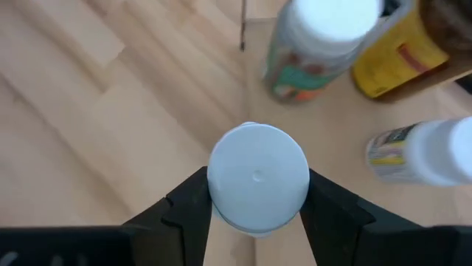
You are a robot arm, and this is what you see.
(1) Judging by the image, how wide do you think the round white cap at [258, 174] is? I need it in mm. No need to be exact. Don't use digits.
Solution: forty millimetres
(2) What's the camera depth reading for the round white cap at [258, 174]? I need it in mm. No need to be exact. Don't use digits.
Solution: ninety millimetres
